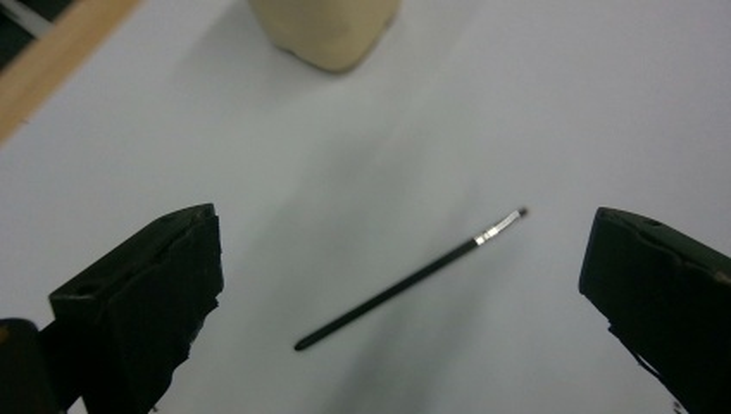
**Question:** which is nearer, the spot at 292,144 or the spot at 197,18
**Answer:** The spot at 292,144.

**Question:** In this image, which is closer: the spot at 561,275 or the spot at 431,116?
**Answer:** The spot at 561,275.

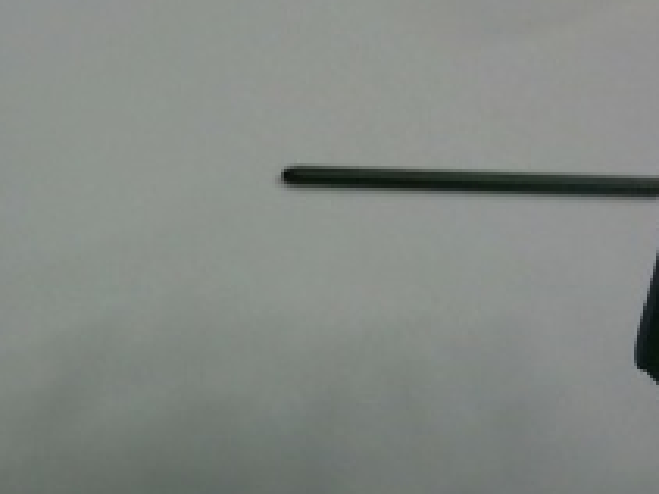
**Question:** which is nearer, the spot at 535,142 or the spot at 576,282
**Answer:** The spot at 576,282.

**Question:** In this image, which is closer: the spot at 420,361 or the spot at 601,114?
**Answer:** The spot at 420,361.

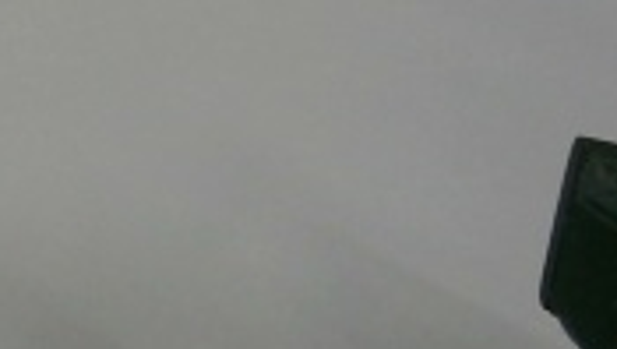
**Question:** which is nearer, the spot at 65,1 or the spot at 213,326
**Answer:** The spot at 213,326.

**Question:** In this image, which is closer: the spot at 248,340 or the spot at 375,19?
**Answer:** The spot at 248,340.

